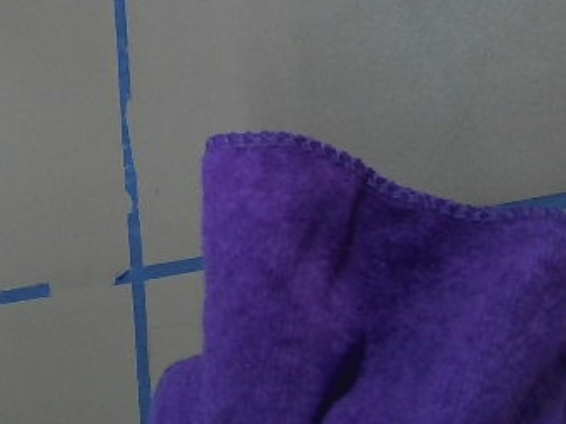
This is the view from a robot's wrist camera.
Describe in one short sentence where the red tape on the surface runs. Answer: The tape is actually blue, and its strips run up and across the surface on the left, with a bit more showing at the right edge.
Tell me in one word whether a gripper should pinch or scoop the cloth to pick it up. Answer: Pinch
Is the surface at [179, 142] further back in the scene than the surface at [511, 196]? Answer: Yes.
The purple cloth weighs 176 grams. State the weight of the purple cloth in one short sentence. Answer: The purple cloth weighs 176 grams.
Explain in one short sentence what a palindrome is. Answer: A palindrome is a word or phrase that reads the same forwards and backwards.
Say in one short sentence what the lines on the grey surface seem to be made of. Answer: They seem to be made of strips of adhesive tape.
